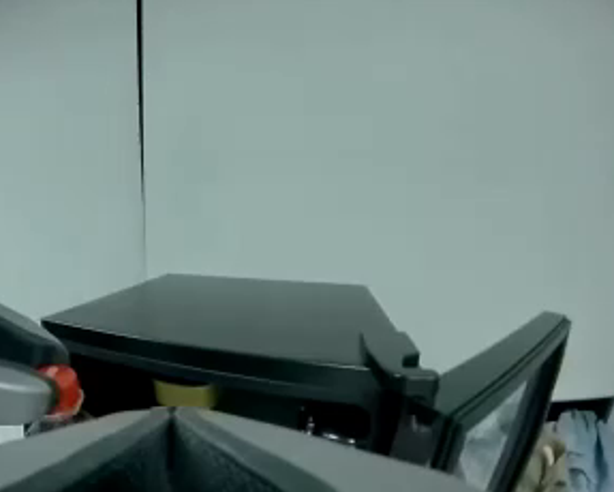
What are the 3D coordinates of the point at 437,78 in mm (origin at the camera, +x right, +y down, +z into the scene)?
(409, -478, 950)

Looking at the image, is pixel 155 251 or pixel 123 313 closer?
pixel 123 313

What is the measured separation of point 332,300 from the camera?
49.7 cm

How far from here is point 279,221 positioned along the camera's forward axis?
3.245 ft

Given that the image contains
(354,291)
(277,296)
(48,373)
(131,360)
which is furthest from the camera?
(354,291)

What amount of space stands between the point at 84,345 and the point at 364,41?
41.91 inches

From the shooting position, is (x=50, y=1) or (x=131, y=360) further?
(x=50, y=1)

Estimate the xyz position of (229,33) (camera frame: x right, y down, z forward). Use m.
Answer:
(-0.198, -0.691, 0.934)

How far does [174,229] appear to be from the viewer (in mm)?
994

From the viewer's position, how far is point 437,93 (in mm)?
954

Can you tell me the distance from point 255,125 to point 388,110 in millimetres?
389

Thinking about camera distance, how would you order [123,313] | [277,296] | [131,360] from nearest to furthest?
[131,360] < [123,313] < [277,296]

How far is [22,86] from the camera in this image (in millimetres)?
944

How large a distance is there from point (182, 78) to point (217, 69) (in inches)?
4.69

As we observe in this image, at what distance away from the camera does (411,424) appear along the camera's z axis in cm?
22.5

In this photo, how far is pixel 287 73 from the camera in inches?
37.34

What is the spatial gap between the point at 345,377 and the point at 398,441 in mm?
64

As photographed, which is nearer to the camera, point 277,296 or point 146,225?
point 277,296

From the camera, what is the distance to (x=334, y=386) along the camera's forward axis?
26.8 centimetres

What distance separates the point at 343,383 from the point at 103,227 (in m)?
1.067

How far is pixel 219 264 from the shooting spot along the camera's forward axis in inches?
39.46

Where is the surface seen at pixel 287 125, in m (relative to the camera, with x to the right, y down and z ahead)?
(-0.043, -0.359, 0.963)

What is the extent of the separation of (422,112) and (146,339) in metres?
0.967
